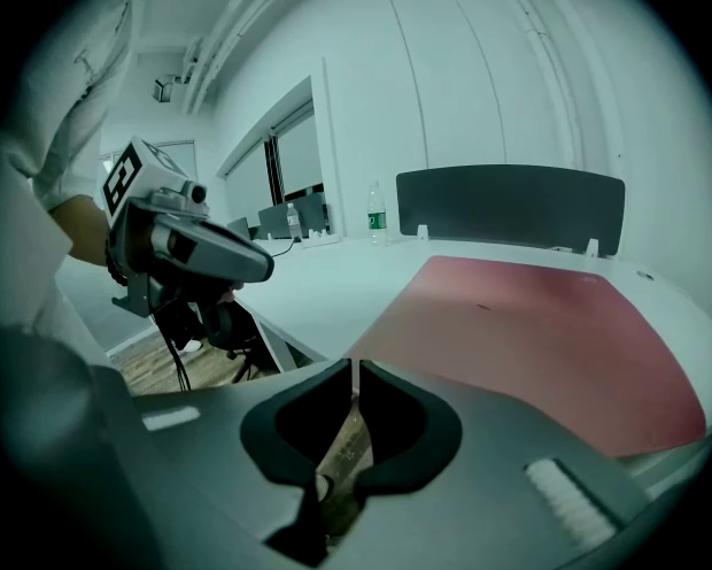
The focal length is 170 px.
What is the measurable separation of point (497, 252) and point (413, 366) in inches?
18.25

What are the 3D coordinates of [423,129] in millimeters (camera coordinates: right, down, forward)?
(268, -619, 517)

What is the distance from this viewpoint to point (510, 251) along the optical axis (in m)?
0.400

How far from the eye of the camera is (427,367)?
149 millimetres

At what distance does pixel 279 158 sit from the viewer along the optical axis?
1.242 m

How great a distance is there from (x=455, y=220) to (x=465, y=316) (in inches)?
18.01

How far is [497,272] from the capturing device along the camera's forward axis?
0.292m

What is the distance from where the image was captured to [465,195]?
1.522ft

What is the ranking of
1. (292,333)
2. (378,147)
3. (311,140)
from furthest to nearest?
(311,140) > (378,147) > (292,333)

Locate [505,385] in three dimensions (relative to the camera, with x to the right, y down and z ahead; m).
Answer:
(0.128, 0.088, 0.109)

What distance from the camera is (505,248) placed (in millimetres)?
421

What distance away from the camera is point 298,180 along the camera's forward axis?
1.234 meters

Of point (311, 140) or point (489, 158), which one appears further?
point (311, 140)

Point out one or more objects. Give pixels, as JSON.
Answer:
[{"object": "mat", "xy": [540, 321]}]

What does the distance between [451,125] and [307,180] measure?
1063mm

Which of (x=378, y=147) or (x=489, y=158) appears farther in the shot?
(x=378, y=147)

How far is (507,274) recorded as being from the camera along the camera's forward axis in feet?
0.919

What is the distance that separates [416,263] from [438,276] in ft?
0.305
